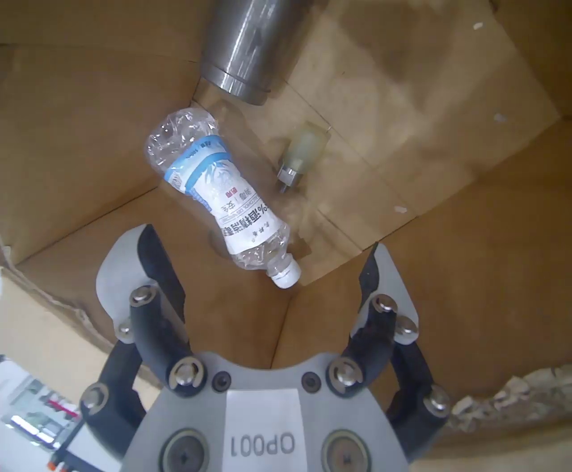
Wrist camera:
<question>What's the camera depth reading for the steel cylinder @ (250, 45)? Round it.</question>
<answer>Approximately 5 inches.</answer>
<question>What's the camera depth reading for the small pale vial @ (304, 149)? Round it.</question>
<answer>Approximately 7 inches.</answer>
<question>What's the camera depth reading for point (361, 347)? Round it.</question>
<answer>Approximately 3 inches.</answer>
